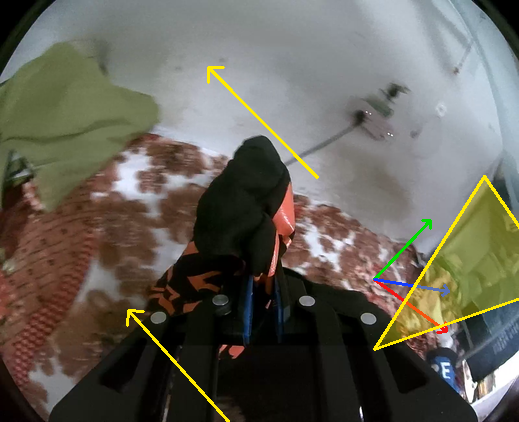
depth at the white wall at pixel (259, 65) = 46.4 cm.
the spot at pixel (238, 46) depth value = 42.1 cm.
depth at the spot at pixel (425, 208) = 83.2 cm.
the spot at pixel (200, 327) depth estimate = 6.2 cm.
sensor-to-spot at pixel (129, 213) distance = 37.1 cm.
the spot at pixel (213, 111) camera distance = 54.9 cm.
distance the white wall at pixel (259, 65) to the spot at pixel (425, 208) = 105.6 cm.
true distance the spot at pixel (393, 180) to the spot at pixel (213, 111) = 76.3 cm.
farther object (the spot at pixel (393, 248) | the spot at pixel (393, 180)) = The spot at pixel (393, 248).
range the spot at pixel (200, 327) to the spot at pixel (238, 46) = 64.0 cm.
